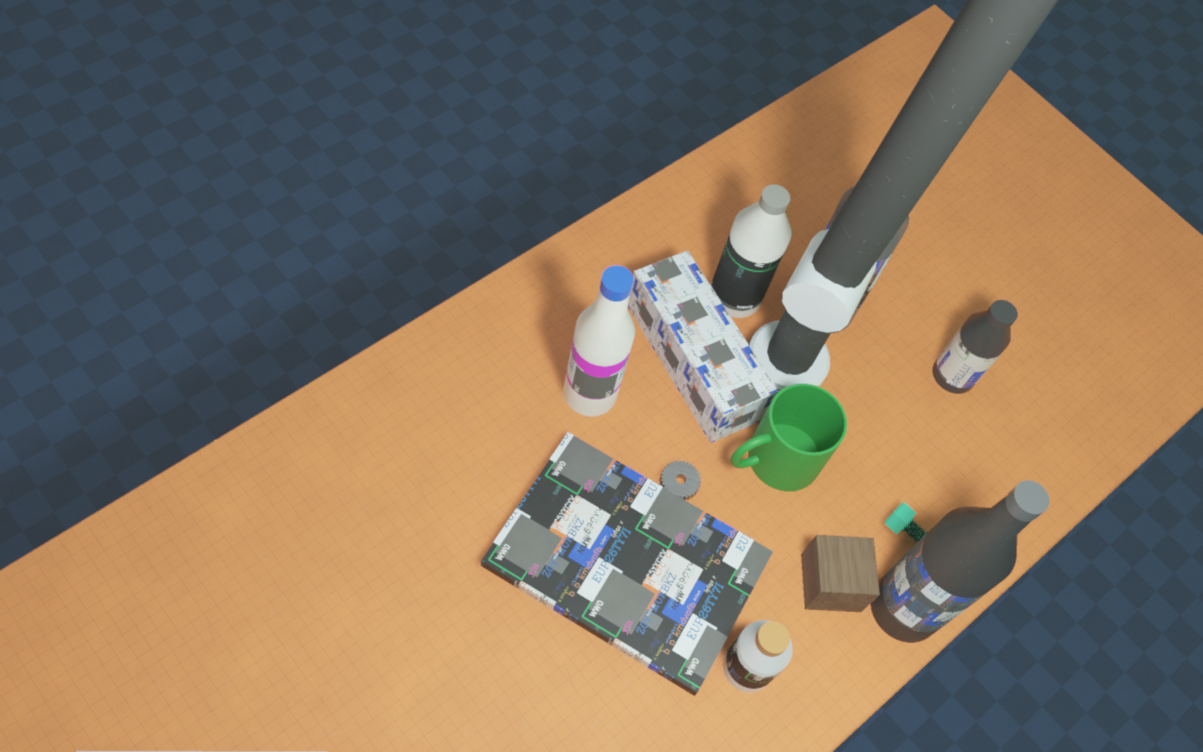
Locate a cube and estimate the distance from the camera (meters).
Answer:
(839, 573), 1.176 meters

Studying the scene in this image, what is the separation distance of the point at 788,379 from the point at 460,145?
1.157 metres

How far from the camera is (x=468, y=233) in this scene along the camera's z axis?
7.105 ft

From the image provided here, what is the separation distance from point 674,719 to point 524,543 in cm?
22.7

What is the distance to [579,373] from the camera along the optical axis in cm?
122.4

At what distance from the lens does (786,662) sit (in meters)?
1.109

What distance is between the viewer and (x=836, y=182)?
1492 mm

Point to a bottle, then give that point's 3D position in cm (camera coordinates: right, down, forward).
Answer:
[975, 348], at (40.6, -3.0, 128.2)

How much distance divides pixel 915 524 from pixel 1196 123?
5.677 feet

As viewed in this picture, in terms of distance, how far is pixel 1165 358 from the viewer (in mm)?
1424

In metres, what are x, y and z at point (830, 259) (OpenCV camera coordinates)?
(0.219, -0.111, 1.126)

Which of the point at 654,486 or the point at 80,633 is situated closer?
the point at 80,633

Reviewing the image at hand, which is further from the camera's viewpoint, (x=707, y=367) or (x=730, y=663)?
(x=707, y=367)

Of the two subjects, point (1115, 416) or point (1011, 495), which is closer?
point (1011, 495)

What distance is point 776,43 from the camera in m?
2.487

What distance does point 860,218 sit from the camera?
41.70 inches

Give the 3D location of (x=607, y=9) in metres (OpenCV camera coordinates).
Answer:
(0.013, -0.768, 2.474)

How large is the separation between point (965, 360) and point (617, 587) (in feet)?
1.531

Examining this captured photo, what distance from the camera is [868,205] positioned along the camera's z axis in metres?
1.041
